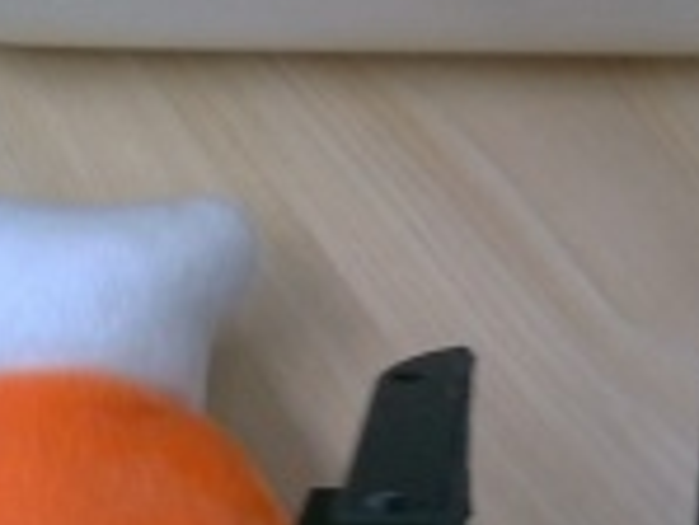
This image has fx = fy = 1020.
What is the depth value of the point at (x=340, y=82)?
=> 0.204 metres
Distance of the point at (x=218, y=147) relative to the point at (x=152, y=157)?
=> 0.012 metres
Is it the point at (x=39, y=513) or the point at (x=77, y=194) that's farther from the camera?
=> the point at (x=77, y=194)
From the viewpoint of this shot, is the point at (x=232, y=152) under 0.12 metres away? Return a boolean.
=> false
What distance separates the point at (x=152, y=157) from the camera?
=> 0.201 metres
